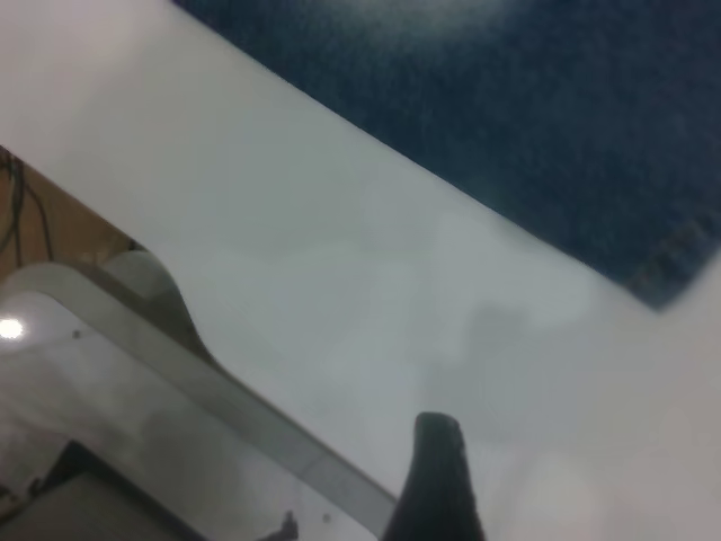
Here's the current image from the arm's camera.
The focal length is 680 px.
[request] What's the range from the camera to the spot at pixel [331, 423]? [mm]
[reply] 333 millimeters
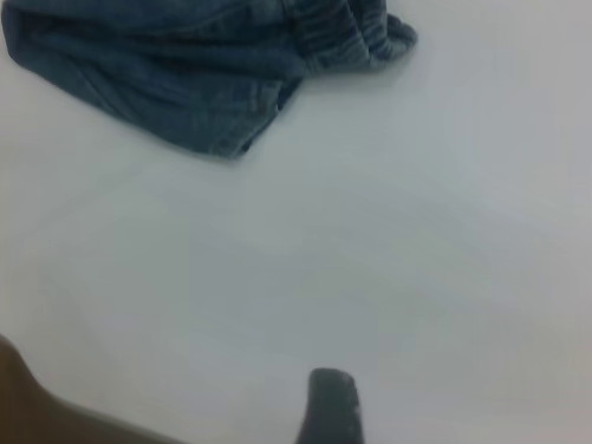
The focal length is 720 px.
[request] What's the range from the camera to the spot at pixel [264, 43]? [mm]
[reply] 570 millimeters
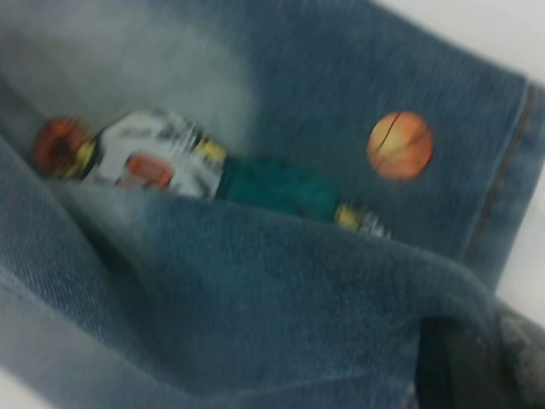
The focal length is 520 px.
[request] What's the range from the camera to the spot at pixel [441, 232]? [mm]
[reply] 252 millimeters
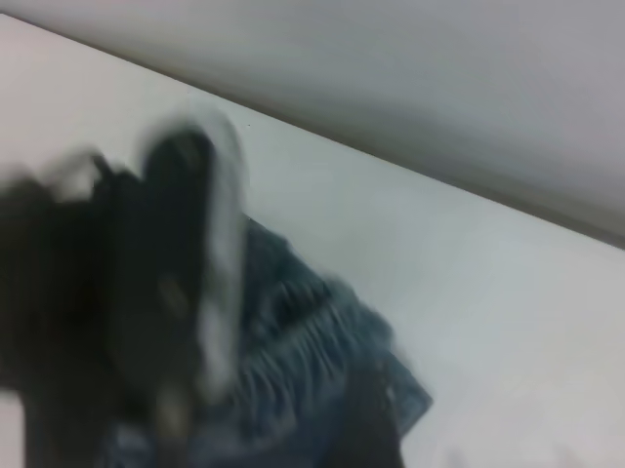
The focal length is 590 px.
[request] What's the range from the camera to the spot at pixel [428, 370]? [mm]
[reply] 468 millimeters
